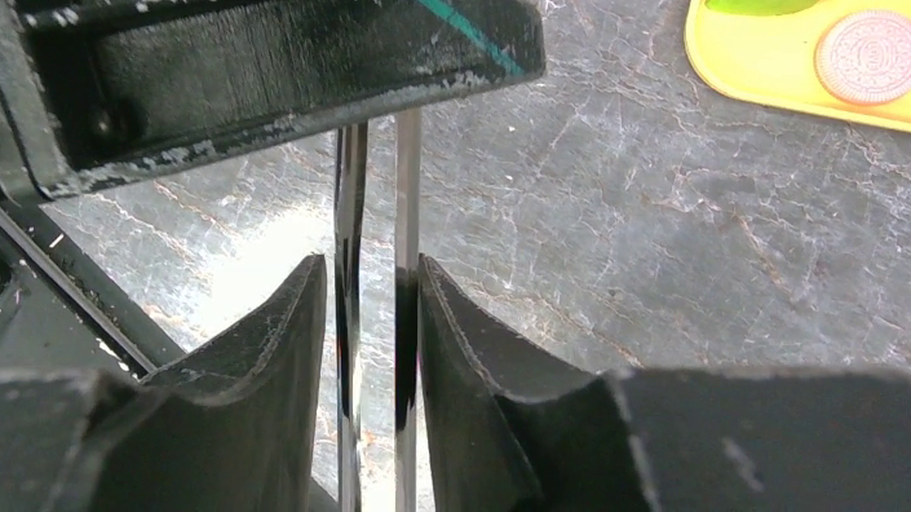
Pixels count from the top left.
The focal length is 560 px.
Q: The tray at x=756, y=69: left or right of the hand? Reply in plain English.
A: Looks like right.
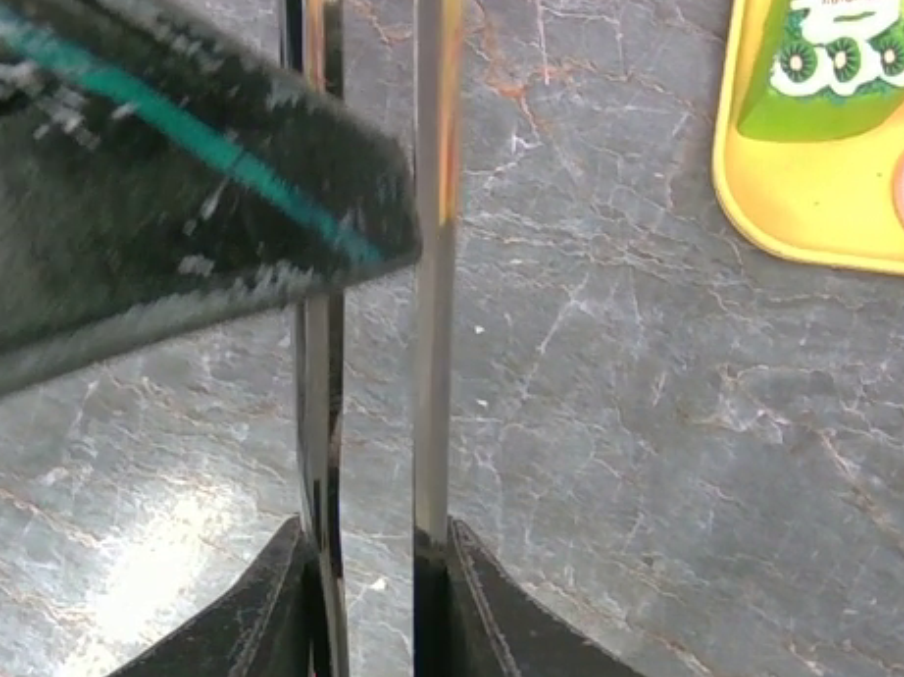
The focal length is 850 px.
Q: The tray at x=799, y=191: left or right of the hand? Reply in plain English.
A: Looks like right.
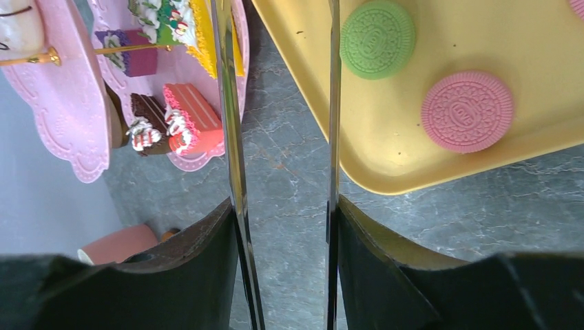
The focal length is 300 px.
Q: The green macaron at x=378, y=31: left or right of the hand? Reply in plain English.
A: Looks like right.
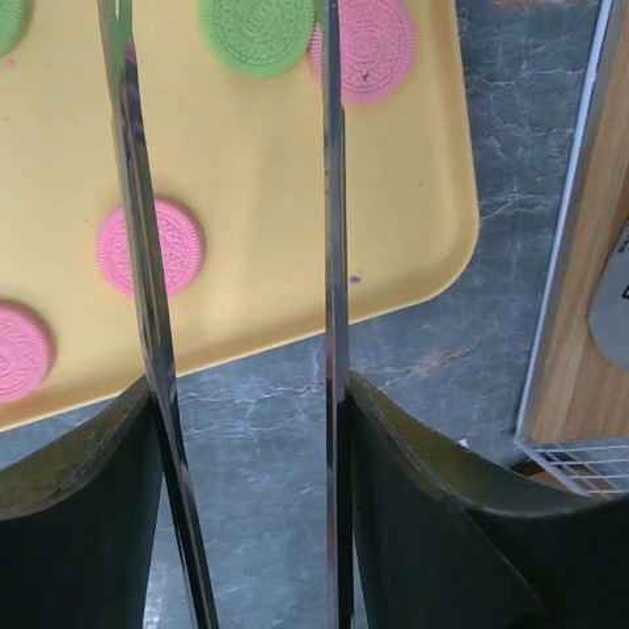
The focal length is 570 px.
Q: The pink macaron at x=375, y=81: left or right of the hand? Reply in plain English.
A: Looks like right.
